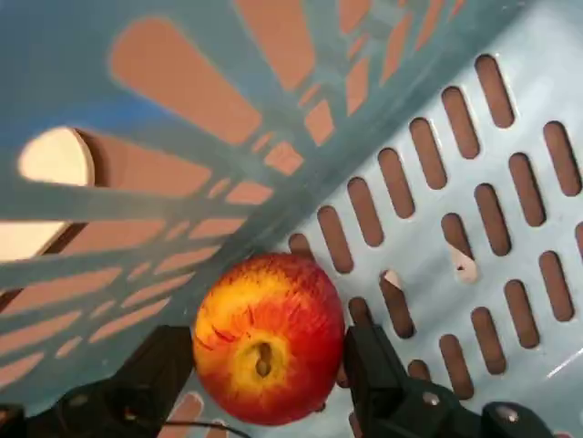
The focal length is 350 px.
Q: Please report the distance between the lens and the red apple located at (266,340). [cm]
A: 11.9 cm.
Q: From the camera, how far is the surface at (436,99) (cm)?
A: 17.8 cm.
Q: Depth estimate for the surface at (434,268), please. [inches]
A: 7.3 in.
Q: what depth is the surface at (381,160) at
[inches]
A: 7.2 in.
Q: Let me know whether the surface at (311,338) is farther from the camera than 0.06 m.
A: Yes.
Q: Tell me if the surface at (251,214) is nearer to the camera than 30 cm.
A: Yes.
